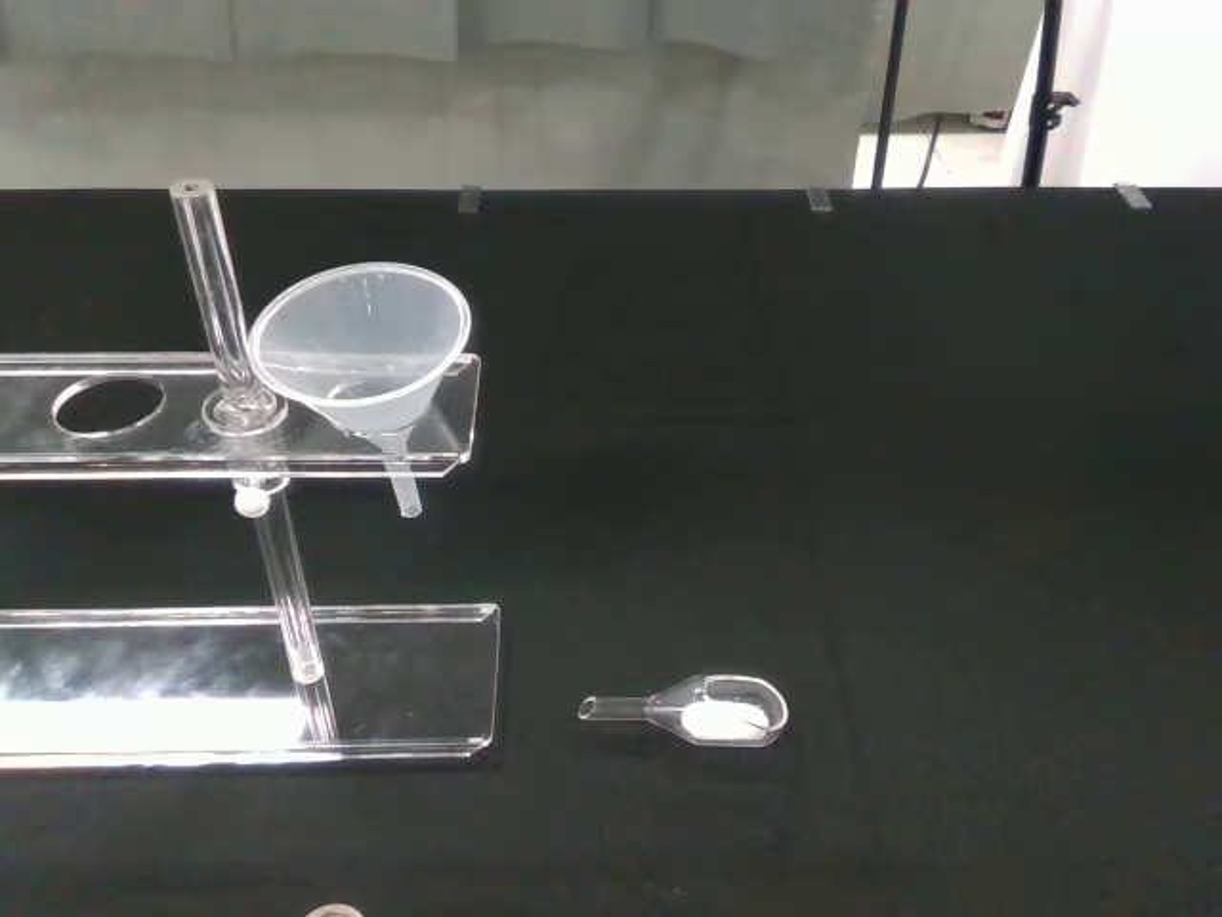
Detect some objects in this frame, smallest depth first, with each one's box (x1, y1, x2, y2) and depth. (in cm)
- clear acrylic funnel stand: [0, 180, 500, 770]; 50.3 cm
- clear plastic funnel: [250, 264, 470, 437]; 50.7 cm
- clear glass scoop: [579, 674, 789, 747]; 60.2 cm
- black metal pole: [1022, 0, 1064, 187]; 122.7 cm
- gray curtain: [869, 0, 1043, 120]; 235.4 cm

